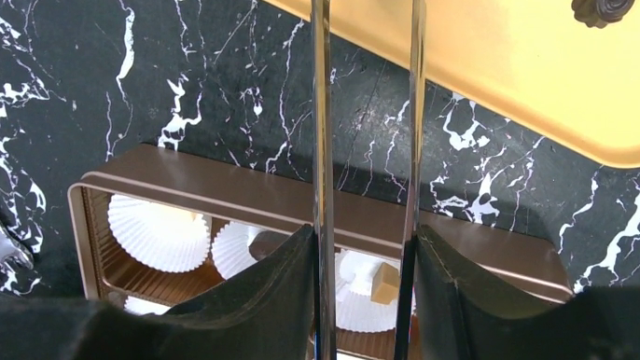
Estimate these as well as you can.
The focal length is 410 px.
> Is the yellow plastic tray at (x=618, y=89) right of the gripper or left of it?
Right.
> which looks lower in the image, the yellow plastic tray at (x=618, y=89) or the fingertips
The fingertips.
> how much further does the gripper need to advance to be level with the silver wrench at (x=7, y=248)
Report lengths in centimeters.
10.4 cm.
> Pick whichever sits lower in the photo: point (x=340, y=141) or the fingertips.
The fingertips.
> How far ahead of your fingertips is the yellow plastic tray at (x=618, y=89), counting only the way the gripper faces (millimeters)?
102 mm.
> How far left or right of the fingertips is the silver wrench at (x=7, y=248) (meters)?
Left: 0.321 m.
